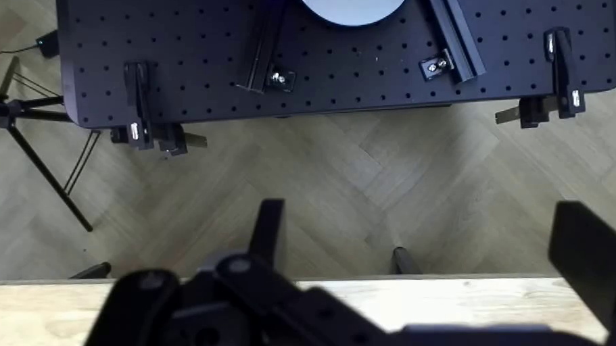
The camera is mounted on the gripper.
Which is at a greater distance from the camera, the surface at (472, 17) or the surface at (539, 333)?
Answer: surface at (472, 17)
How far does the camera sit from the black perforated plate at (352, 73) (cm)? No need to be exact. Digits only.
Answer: 67
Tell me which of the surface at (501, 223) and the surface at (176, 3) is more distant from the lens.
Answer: surface at (501, 223)
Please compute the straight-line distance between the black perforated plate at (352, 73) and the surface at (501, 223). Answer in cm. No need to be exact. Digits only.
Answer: 92
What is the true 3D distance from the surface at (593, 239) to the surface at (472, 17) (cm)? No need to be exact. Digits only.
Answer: 59
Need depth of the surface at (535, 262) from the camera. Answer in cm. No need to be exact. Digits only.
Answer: 140
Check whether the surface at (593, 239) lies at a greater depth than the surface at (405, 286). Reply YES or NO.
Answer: NO
